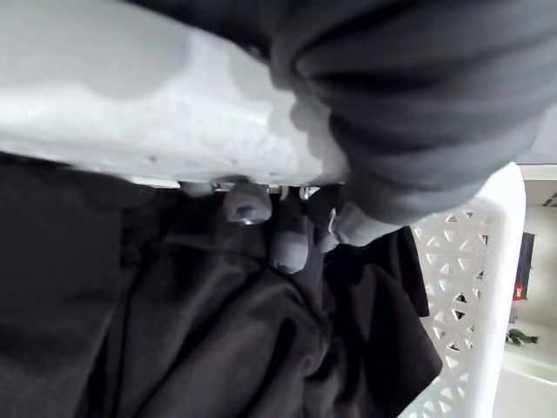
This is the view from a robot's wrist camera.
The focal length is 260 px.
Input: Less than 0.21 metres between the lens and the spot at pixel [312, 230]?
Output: Yep
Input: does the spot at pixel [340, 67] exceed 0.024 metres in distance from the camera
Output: Yep
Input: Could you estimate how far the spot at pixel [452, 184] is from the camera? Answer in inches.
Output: That's 2.2 inches.
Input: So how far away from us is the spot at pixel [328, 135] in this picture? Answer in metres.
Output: About 0.066 metres from the camera.
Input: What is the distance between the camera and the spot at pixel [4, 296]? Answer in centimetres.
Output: That's 6.2 centimetres.
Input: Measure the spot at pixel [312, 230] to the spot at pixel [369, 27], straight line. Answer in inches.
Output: They're about 3.4 inches apart.
